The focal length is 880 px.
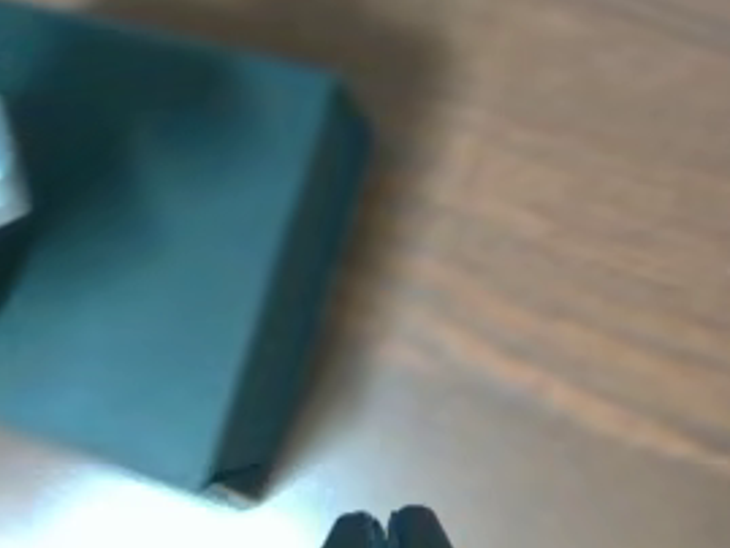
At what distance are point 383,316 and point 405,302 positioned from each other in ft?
0.042

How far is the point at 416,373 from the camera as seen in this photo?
0.433 meters

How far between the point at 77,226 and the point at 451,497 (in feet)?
0.701

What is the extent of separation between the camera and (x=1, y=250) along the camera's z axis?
391 millimetres

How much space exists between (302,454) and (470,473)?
3.30 inches

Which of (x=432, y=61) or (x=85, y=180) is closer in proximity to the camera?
(x=85, y=180)

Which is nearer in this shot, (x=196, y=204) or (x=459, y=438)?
(x=196, y=204)

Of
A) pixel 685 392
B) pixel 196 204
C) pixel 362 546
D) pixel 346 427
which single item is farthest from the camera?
pixel 346 427

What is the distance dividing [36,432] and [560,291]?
246 mm

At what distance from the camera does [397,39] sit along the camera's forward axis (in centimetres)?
45.5

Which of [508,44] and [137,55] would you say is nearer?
[137,55]

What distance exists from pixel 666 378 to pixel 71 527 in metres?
0.310

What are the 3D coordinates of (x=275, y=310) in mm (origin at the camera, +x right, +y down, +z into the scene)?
(-38, 16, 380)

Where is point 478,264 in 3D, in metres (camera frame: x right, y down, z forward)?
(0.056, -0.005, 0.433)

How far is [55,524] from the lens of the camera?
466 mm

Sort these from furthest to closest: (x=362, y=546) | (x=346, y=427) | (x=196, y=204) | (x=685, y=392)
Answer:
(x=346, y=427), (x=685, y=392), (x=196, y=204), (x=362, y=546)

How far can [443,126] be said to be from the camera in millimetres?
444

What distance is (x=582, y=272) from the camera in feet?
1.382

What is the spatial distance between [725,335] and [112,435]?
0.277 meters

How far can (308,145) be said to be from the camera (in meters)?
0.370

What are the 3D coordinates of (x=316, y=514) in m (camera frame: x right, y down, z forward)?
(-0.024, 0.118, 0.436)

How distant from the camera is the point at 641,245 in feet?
1.366

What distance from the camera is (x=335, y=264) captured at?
448mm
